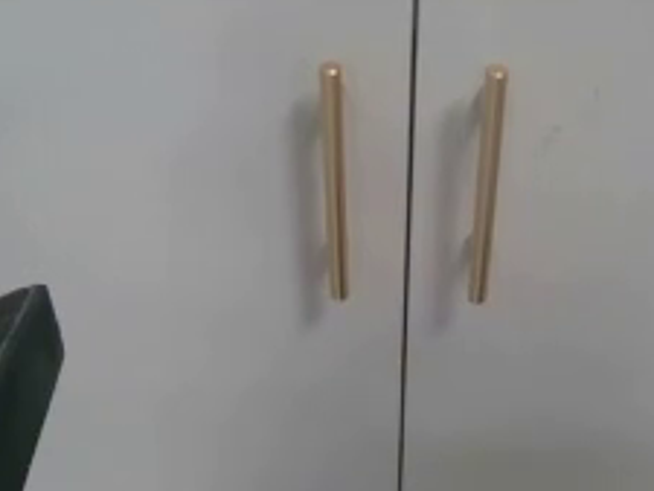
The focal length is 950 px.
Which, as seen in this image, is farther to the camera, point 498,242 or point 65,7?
point 498,242

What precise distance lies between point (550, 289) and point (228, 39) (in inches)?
9.23

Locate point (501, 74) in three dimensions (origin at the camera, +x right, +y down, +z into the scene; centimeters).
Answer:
(8.0, -7.8, 44.9)

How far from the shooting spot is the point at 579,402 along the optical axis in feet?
2.026

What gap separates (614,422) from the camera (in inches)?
24.69

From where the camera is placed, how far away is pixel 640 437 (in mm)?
634

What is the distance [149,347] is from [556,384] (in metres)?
0.264

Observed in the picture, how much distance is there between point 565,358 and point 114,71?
0.319 meters

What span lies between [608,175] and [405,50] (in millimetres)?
130

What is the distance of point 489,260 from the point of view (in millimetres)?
520

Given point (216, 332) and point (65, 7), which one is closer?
point (65, 7)

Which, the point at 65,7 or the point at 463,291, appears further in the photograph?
the point at 463,291

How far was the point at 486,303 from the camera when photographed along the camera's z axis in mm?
570

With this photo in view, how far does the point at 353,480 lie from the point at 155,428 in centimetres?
14.8

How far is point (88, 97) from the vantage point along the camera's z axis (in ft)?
1.641

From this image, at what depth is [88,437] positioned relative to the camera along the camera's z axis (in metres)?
0.664

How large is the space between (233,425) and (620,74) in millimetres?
344

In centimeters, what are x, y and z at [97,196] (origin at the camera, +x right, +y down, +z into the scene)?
(-12.9, -2.6, 53.7)

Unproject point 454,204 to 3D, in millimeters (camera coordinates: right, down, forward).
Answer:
(69, -21, 527)

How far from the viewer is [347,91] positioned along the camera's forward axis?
1.604ft

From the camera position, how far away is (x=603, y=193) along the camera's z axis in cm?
51.5
